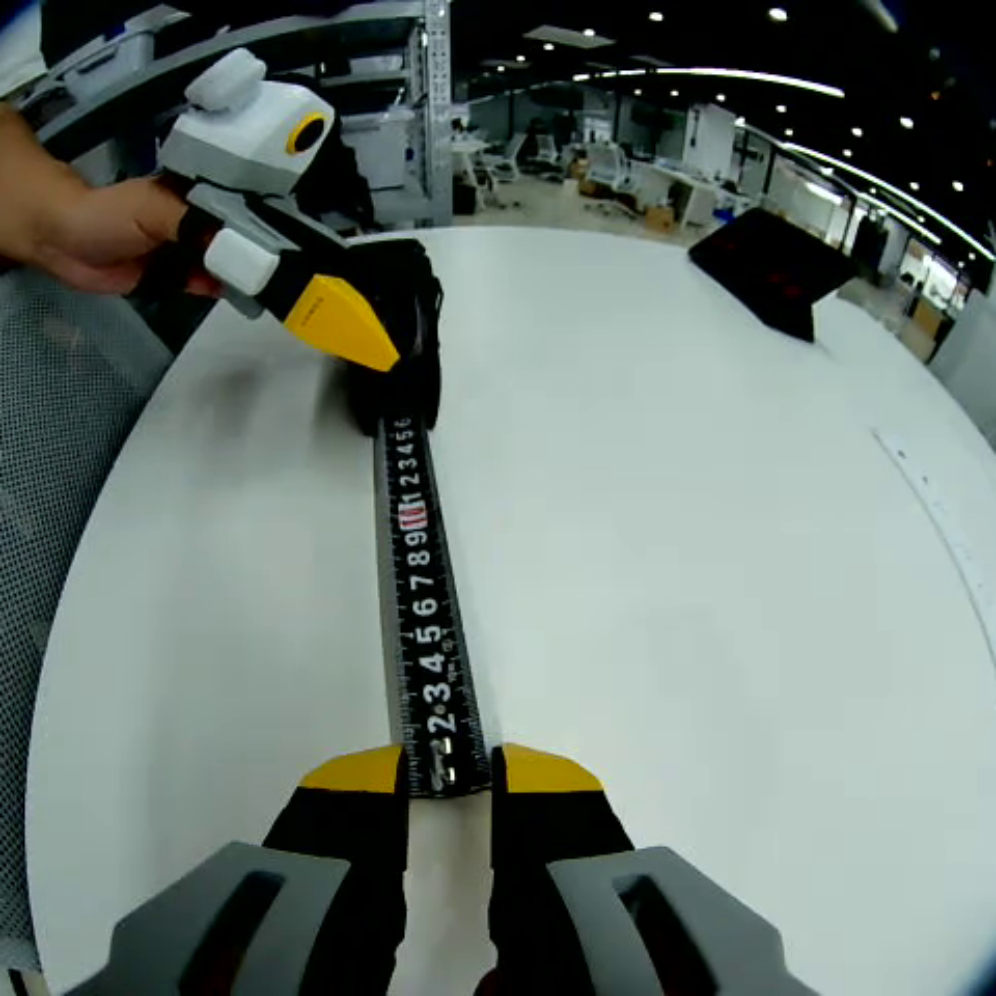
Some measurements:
Width-wise, the tape measure comes in at 1.0 in.
